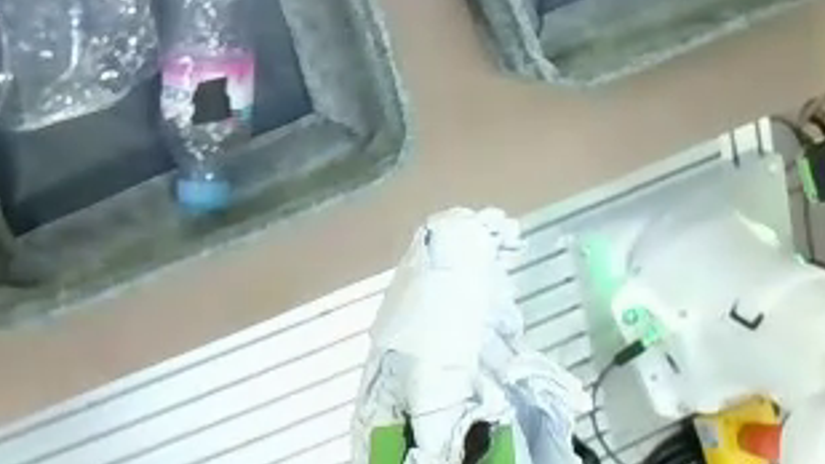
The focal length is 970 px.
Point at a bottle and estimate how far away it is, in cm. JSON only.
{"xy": [206, 44], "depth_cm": 52.3}
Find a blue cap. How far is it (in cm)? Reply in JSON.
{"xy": [201, 196], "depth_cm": 56.6}
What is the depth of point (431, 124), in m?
0.633
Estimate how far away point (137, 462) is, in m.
0.806
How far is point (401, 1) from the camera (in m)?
0.602
